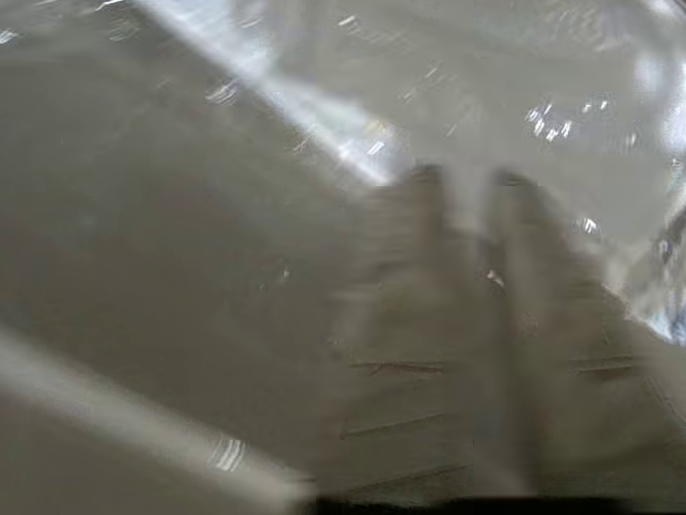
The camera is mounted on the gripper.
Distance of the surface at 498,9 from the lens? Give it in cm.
Around 20.0 cm
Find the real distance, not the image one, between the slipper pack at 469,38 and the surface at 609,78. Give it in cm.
Around 4.9 cm
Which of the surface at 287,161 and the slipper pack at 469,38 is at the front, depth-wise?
The slipper pack at 469,38
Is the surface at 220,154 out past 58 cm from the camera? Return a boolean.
False
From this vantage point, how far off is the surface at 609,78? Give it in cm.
Around 20.4 cm
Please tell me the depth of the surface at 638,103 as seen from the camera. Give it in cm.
Around 20.6 cm
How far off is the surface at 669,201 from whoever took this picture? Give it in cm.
Around 22.8 cm
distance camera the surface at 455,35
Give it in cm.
Around 21.0 cm
